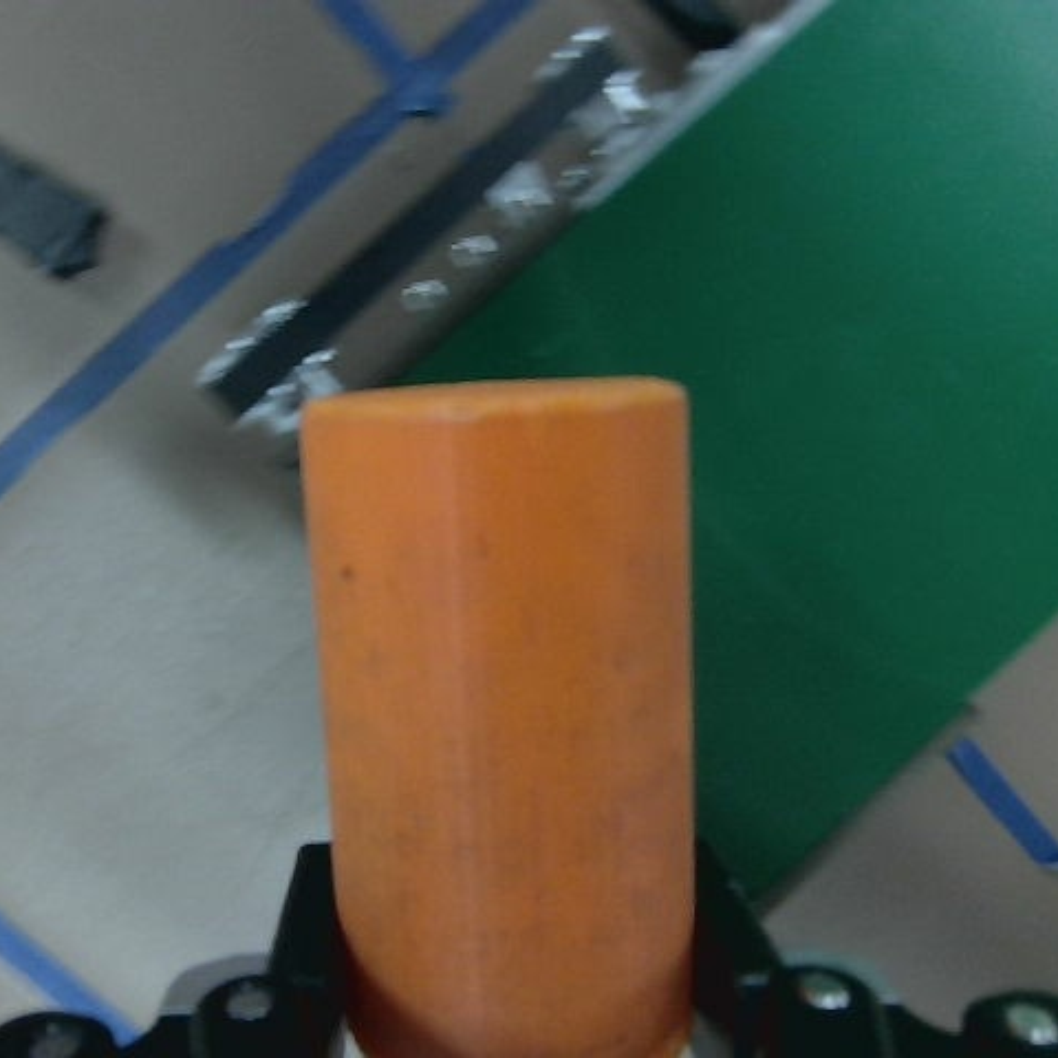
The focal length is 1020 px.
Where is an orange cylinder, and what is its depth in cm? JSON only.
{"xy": [501, 538], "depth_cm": 10.7}
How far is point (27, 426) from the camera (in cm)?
27.1
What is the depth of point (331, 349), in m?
0.265
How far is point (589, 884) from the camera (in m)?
0.112
